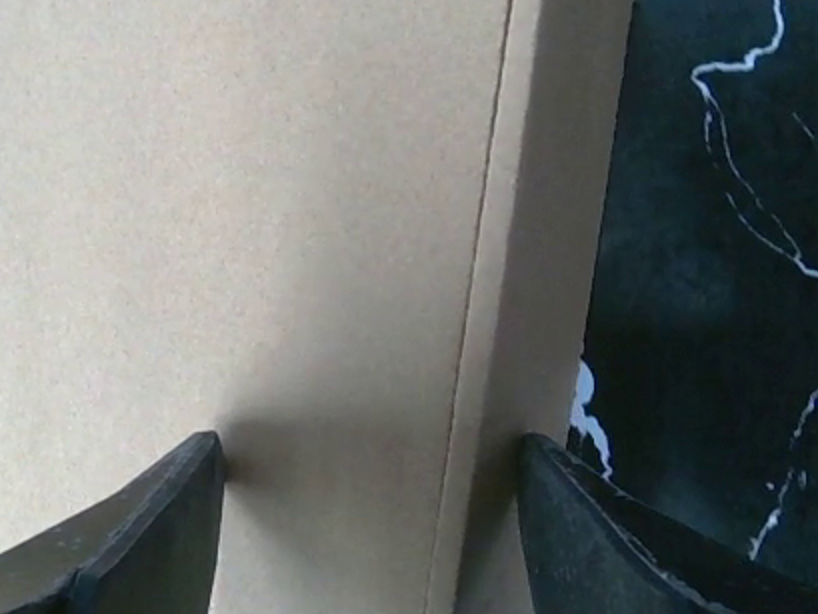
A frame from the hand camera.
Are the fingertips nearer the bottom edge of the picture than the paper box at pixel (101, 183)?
yes
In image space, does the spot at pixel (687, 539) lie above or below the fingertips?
below
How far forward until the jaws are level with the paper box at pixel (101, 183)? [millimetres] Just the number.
46
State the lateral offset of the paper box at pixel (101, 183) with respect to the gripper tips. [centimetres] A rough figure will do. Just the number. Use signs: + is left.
5
